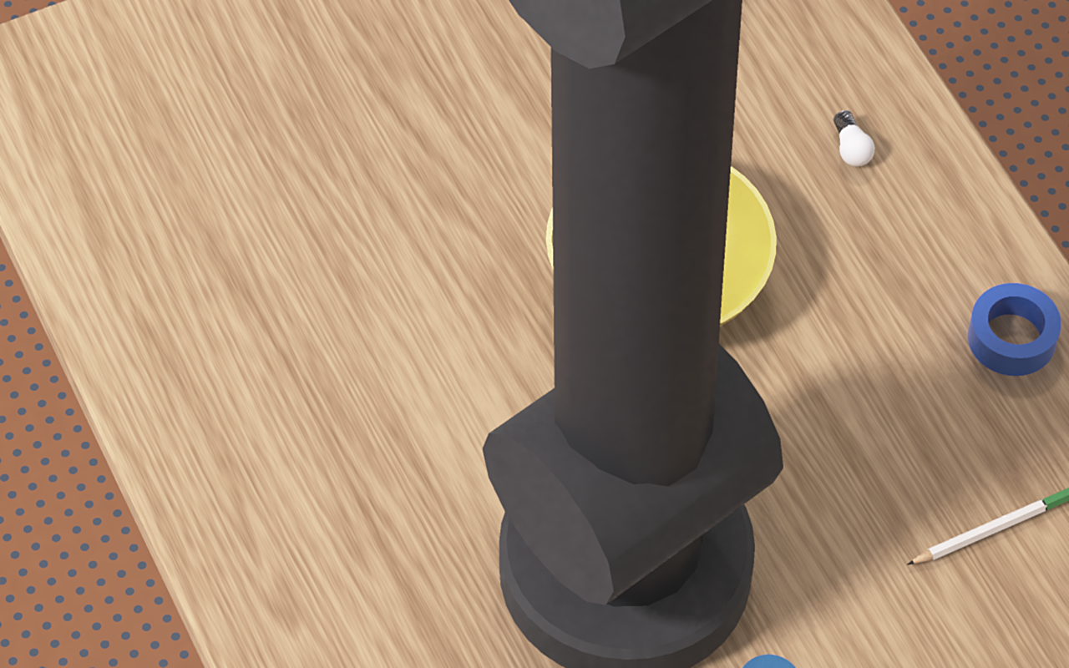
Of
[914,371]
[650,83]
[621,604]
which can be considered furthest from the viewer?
[914,371]

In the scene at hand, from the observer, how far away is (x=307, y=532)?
1.70 metres

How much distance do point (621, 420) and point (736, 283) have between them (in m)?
0.31

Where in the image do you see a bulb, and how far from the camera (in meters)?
(853, 140), 1.817 meters

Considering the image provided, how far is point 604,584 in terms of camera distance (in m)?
1.55

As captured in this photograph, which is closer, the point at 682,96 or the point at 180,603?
the point at 682,96

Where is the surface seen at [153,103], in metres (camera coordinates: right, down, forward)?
(-0.225, -0.136, 1.852)

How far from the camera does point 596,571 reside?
154.9 cm

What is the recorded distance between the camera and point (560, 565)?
1.59m

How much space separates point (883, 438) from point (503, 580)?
233 mm

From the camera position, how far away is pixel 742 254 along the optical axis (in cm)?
177.8

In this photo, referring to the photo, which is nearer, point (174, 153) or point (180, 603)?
point (180, 603)

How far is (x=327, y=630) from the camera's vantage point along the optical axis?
1.67 metres

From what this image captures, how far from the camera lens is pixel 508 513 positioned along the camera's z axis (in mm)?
1610

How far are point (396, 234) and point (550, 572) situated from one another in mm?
281

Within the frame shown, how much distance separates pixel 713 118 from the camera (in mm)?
1307

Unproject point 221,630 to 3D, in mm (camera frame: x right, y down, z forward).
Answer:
(-166, 158, 1667)

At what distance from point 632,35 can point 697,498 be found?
0.41 meters
